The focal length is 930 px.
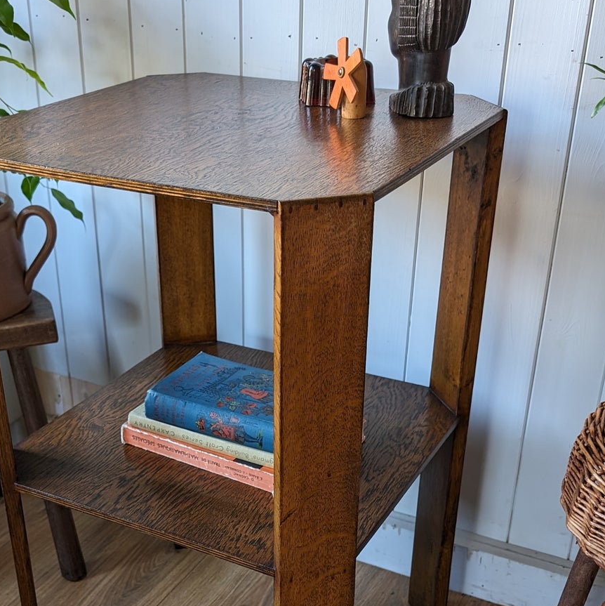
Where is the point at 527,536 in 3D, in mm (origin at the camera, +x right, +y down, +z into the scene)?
(392, 408, 1627)

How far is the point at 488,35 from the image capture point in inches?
54.3

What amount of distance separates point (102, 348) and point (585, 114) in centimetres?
106

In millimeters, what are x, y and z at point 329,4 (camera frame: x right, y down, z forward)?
(39, -451, 1460)

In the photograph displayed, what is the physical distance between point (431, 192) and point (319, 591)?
0.68m

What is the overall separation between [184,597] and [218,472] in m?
0.51

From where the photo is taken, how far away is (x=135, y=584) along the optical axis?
1699 millimetres

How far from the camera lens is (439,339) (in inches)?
56.9

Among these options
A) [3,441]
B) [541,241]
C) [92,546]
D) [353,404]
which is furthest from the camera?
[92,546]

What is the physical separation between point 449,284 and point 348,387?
17.1 inches

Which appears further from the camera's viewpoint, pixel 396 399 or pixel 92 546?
pixel 92 546

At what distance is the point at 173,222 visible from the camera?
153 centimetres

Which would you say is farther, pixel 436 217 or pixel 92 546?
pixel 92 546

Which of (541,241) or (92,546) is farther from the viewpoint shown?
(92,546)

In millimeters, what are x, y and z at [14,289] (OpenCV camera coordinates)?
(-489, -23, 1561)

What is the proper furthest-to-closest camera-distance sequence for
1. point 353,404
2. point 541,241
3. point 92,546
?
point 92,546 > point 541,241 > point 353,404

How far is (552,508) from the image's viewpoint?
1591 mm

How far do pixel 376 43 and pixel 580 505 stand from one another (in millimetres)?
754

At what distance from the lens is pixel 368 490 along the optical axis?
4.10ft

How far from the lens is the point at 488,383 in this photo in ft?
5.14

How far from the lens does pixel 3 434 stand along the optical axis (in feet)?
3.98

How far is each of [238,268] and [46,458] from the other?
54 centimetres

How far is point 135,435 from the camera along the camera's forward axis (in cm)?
134
